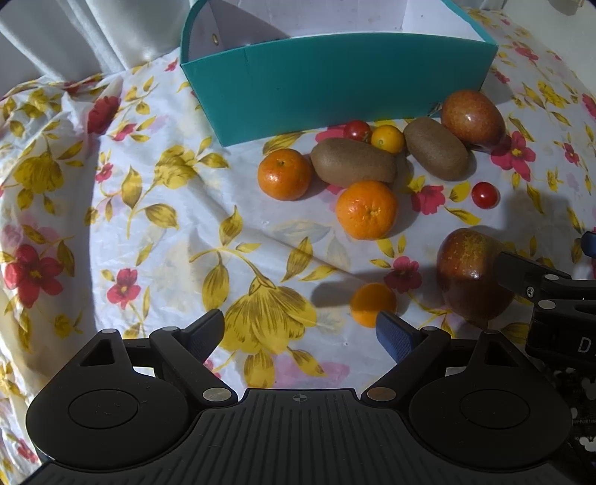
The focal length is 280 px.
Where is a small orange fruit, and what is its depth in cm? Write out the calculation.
Location: (373, 299)
Edge pixels: (353, 318), (390, 289)
Size in the image = sqrt((390 - 353)^2 + (318 - 289)^2) = 47 px
Real size: about 3.3 cm
Depth = focal length * real size / size in the image = 280 * 3.3 / 47 = 19.7 cm
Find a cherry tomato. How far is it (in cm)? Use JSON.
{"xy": [485, 194], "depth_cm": 20.7}
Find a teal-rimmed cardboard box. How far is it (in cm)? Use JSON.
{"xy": [270, 68], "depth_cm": 18.2}
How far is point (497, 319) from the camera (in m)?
0.187
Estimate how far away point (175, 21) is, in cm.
30.6
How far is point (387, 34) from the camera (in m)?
0.158
